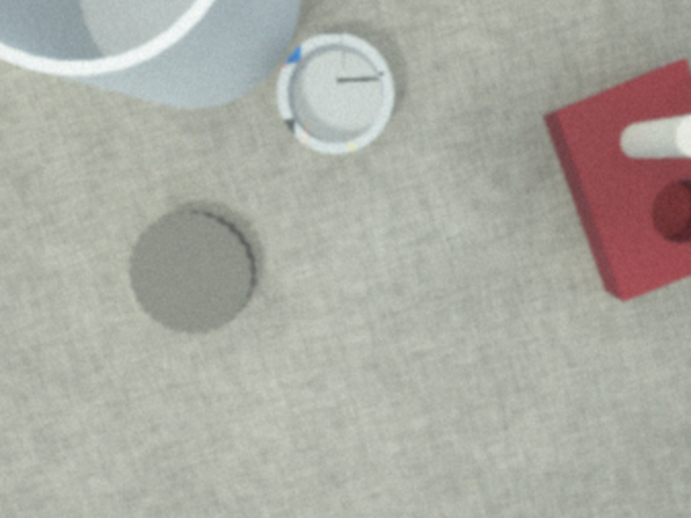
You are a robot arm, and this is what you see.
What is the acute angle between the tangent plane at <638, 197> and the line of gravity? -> 90°
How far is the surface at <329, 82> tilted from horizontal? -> 0°
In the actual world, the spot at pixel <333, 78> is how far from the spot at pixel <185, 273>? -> 0.097 m
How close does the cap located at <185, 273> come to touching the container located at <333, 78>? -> 0.045 m
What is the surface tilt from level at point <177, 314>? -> 0°
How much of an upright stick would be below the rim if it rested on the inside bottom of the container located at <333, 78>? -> 0.015 m
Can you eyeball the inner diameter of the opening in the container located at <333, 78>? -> 0.036 m
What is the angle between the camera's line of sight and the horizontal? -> 82°
